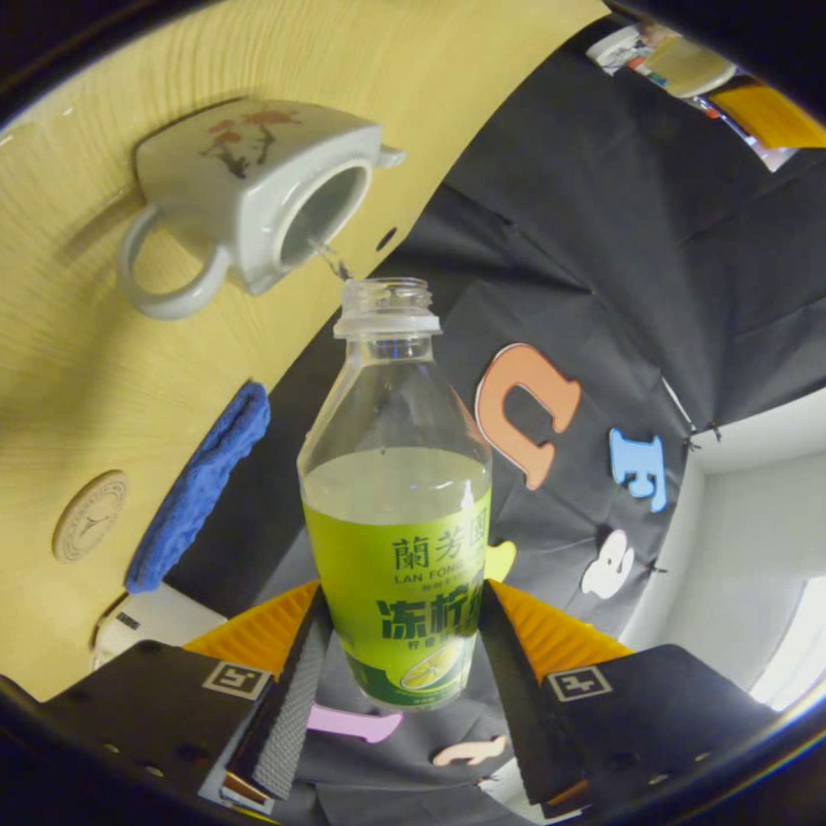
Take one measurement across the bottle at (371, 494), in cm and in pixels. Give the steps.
Real size ≈ 5.4 cm
Endpoints: (302, 494), (489, 494)
Size in the image = 489 - 302 = 187 px
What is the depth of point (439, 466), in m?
0.097
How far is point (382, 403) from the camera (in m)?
0.100
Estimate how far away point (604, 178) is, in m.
0.508
